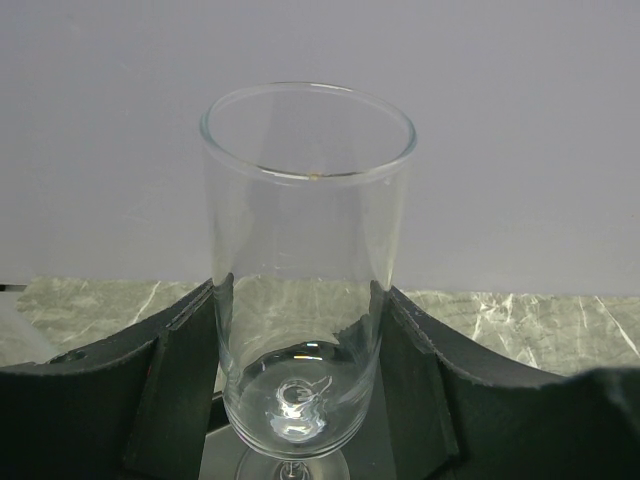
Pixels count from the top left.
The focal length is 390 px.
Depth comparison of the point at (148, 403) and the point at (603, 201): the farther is the point at (603, 201).
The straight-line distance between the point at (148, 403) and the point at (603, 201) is 34.3 cm.
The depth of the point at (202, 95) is 24.0 cm.
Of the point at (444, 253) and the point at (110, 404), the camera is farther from the point at (444, 253).
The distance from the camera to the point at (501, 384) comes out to 4.6 cm.
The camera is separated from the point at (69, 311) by 33.2 cm.
